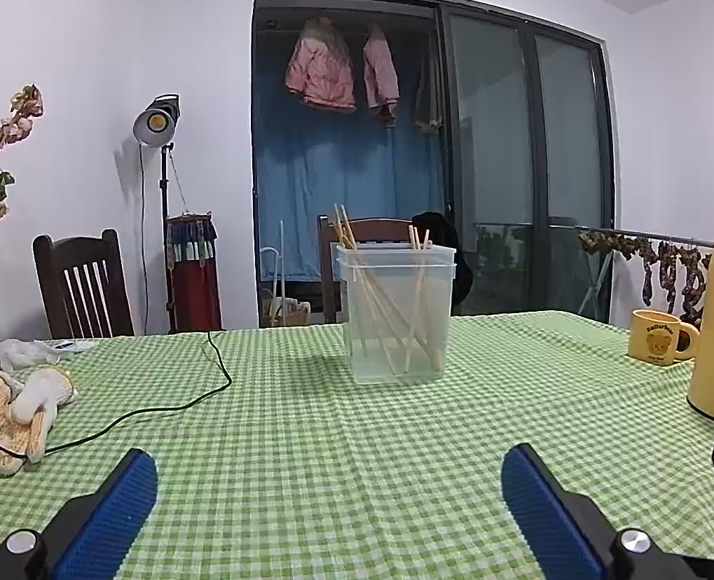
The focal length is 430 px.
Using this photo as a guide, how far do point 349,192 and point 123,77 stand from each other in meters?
2.073

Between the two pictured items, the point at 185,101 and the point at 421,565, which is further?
the point at 185,101

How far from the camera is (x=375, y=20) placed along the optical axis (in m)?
2.513

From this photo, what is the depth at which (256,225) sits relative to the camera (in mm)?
2151

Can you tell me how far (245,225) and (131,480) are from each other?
6.699 feet

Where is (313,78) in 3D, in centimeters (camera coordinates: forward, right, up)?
(259.1, -26.2, 140.3)

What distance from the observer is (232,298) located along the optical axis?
2067 mm

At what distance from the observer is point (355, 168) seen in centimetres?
335.4

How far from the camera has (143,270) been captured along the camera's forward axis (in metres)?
1.816

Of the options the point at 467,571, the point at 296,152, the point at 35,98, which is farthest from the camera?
the point at 296,152

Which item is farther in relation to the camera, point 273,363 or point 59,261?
point 59,261

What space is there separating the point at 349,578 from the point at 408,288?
37.0 cm

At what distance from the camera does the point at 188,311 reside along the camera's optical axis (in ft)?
5.860

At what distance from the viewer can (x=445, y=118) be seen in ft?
7.528

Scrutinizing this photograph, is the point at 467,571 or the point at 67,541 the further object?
the point at 467,571

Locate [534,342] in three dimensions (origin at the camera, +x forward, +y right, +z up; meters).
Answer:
(0.725, 0.321, -0.089)

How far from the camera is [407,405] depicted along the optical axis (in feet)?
1.568

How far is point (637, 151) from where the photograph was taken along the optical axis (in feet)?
7.932

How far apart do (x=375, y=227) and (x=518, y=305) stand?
1.564 metres

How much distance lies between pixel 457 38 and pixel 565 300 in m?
1.782

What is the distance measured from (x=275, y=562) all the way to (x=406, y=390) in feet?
1.053

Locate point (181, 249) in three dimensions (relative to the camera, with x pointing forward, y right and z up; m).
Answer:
(1.740, -0.749, 0.184)

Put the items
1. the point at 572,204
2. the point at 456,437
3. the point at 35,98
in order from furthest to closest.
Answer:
the point at 572,204 > the point at 35,98 > the point at 456,437
